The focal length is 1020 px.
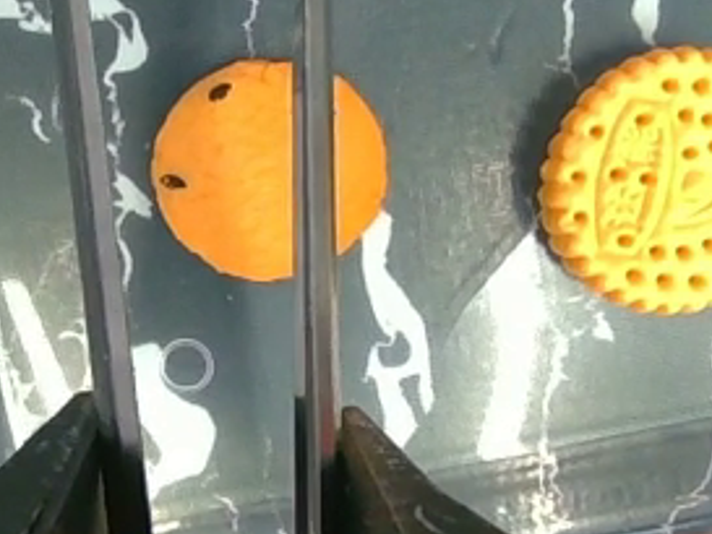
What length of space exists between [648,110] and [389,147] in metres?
0.047

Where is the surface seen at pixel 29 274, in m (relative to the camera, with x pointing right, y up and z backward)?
(-0.064, -0.002, -0.195)

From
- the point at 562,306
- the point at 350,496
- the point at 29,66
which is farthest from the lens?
the point at 562,306

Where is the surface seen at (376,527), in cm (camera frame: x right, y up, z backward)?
(0.2, -2.4, -9.5)

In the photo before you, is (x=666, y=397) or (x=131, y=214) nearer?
(x=131, y=214)

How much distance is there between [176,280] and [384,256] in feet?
0.136

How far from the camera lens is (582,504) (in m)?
0.217

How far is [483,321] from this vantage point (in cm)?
20.7

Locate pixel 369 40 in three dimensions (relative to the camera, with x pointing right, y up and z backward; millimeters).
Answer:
(2, 43, -194)

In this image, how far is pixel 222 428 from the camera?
0.675 feet

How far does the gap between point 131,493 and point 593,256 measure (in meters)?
0.104

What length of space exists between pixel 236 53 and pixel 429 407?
0.081 meters

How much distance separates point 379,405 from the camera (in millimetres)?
208

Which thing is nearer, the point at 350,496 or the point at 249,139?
the point at 350,496

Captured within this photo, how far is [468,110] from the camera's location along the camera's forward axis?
0.653 feet

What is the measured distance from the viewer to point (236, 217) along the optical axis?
7.49 inches

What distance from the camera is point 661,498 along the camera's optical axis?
0.718 feet

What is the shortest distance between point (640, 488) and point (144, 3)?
140mm

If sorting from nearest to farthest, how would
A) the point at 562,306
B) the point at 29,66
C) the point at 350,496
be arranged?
the point at 350,496 → the point at 29,66 → the point at 562,306

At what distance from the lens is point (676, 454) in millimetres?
218

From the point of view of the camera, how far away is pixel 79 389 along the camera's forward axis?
20.1 cm

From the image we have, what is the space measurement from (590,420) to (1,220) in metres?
0.126

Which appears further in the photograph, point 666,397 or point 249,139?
point 666,397
